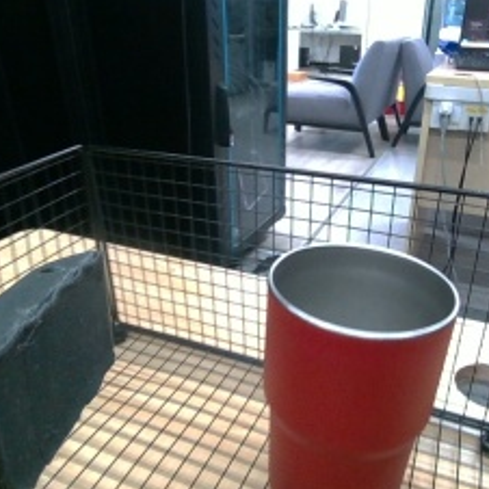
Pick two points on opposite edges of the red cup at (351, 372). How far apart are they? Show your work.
Real span ≈ 7.6 cm
Opposite edges: (265, 372), (442, 372)
Apparent span = 442 - 265 = 177 px
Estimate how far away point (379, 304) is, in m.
0.253
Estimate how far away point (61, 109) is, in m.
1.394
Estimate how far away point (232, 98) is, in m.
1.639
